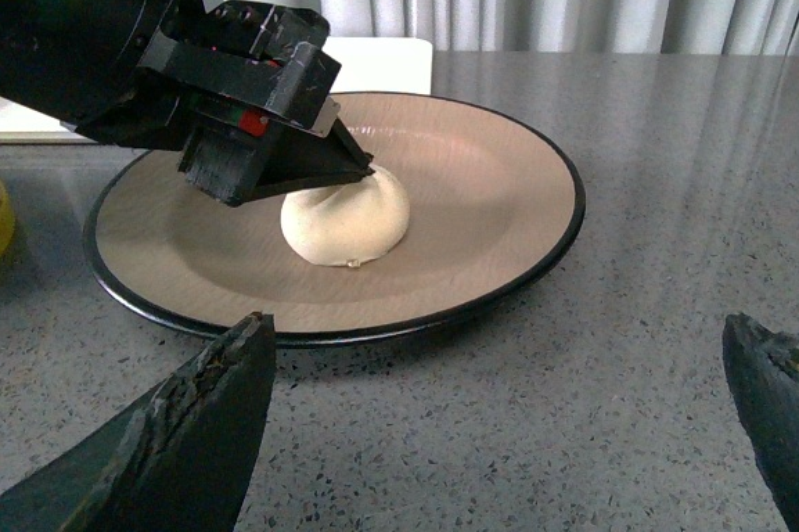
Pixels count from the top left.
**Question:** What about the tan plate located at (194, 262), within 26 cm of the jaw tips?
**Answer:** yes

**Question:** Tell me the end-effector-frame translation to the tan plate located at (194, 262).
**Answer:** left 11.7 cm, then down 7.2 cm, then forward 12.0 cm

